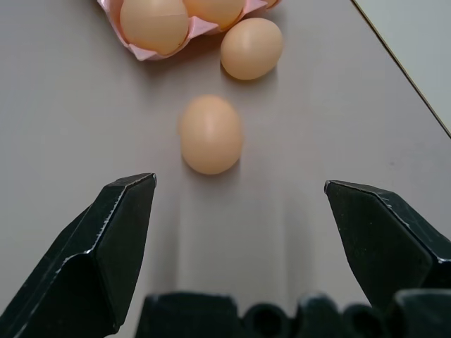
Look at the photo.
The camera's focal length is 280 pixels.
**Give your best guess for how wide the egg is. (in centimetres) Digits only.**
3.6

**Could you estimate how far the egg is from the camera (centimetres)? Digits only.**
15.2

